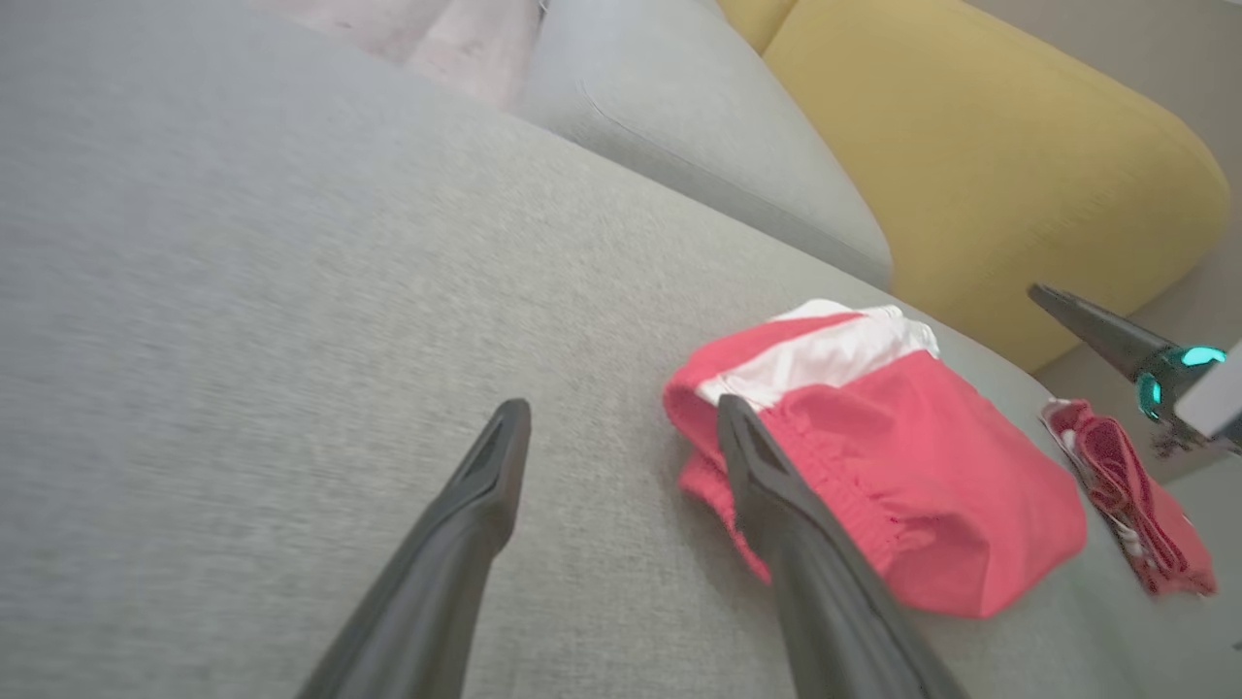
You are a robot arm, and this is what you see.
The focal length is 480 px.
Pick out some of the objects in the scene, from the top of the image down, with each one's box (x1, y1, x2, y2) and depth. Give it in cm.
- yellow cushion: [764, 0, 1229, 371]; 67.9 cm
- gray sofa: [0, 0, 1242, 699]; 15.4 cm
- red and white cloth: [664, 300, 1086, 616]; 26.6 cm

